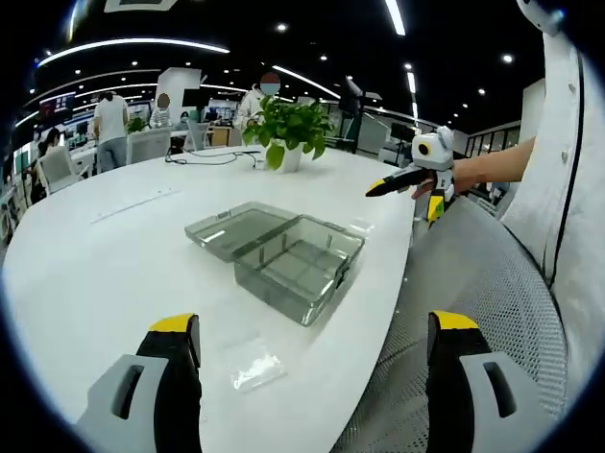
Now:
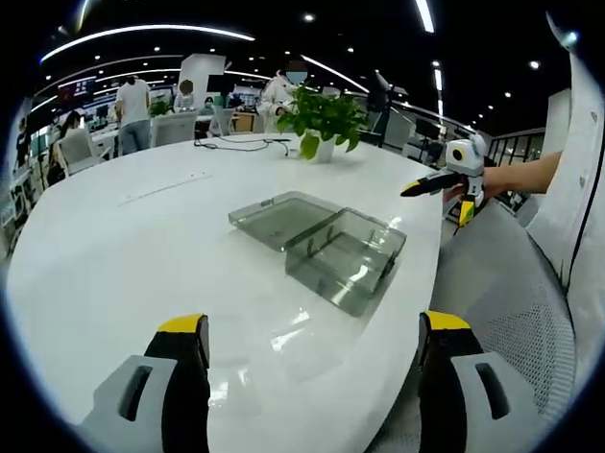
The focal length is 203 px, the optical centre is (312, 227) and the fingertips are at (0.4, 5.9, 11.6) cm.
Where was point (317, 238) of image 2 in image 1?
[269, 247]
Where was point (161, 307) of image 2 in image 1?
[125, 319]
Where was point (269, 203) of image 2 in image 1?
[226, 215]
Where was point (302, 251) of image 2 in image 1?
[254, 262]
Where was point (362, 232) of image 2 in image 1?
[319, 239]
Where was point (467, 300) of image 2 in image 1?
[442, 301]
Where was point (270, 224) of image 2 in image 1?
[224, 235]
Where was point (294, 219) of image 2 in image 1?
[248, 229]
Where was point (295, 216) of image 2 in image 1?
[249, 226]
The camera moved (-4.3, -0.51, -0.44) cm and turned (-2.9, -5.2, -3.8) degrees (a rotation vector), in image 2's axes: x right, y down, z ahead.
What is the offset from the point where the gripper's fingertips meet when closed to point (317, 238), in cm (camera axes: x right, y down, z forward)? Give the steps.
In image 1: (269, 247)
Lens distortion: small
With the camera's turn undone = (269, 247) rotated by (2.9, 5.2, 3.8) degrees = (287, 234)
Disparity in x = 287 − 317 = -30 px
Pixels from centre = 287 − 312 = -25 px
Depth = (focal length × move right − pixels from centre × move ahead) ÷ disparity = (203 × (-4.3) − (-25) × (-0.44)) ÷ (-30) = (-872.9 − 11) ÷ (-30) = -883.9 ÷ (-30) = 29.5 cm
Right of the camera = (x − centre x) × depth ÷ focal length = (317 − 312) × 29.5 ÷ 203 = 0.7 cm
Down from the camera = (y − centre y) × depth ÷ focal length = (238 − 227) × 29.5 ÷ 203 = 1.6 cm
Offset = (right, down, depth) − fingertips = (0.7, 1.6, 29.5) − (0.4, 5.9, 11.6) = (0.3, -4.3, 17.9) cm
Between the fingers? no
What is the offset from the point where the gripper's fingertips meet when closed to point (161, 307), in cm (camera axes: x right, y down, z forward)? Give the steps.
In image 1: (125, 319)
Lens distortion: too large to triangulate
Depth by eye ≈ 16.6 cm
Right of the camera ≈ -16.7 cm
Down from the camera ≈ 8.9 cm
Offset = (right, down, depth) − fingertips = (-16.7, 8.9, 16.6) − (0.4, 5.9, 11.6) = (-17.1, 3.0, 5.0) cm
Between the fingers? no
